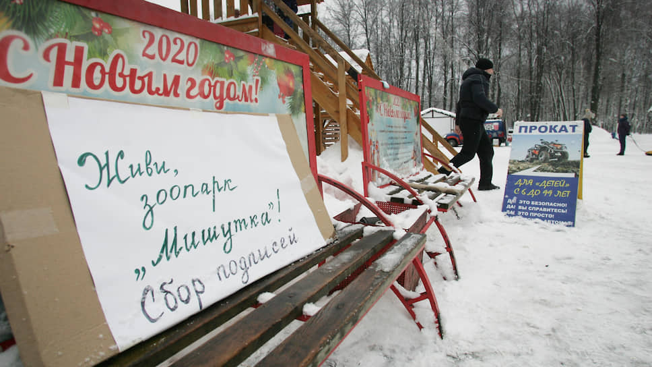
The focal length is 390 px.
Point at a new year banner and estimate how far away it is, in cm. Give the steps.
Pixel: (390, 129)
Opposite edges: (380, 81), (400, 176)
Span in pixels = sqrt((400 - 380)^2 + (176 - 81)^2) = 97 px
True span ≈ 101.0 cm
Distance from the camera = focal length * true span / span in pixels = 390 * 101.0 / 97 = 406.1 cm
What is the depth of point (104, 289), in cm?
163.0
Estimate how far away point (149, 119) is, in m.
1.848
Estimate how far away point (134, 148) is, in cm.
177.8
